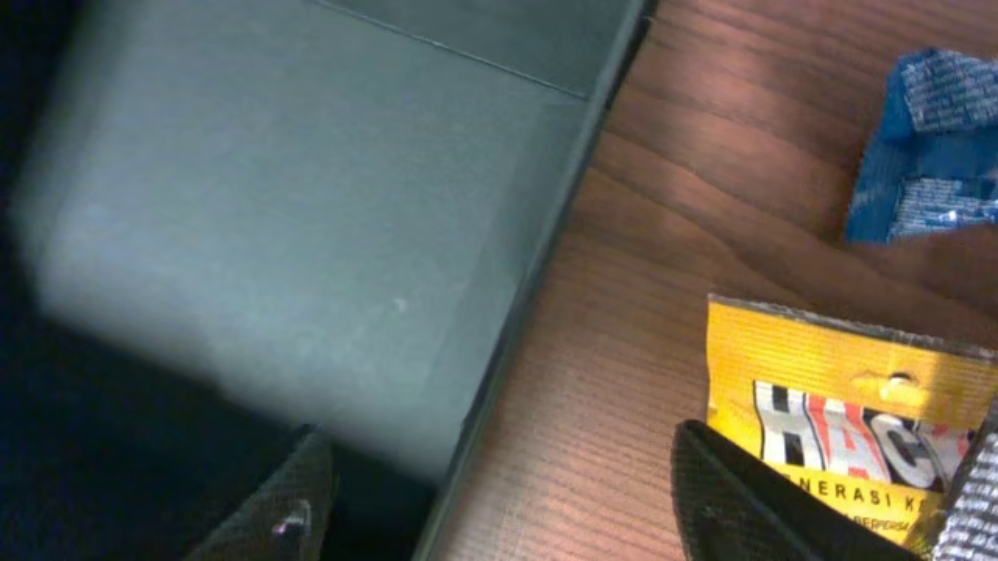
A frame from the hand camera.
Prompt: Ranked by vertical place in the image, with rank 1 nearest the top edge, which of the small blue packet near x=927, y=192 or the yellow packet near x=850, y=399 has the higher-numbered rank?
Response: The yellow packet

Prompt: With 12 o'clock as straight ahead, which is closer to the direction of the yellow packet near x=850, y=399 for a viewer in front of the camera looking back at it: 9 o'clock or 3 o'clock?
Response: 9 o'clock

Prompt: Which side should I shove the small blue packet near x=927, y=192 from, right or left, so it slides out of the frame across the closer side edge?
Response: Left

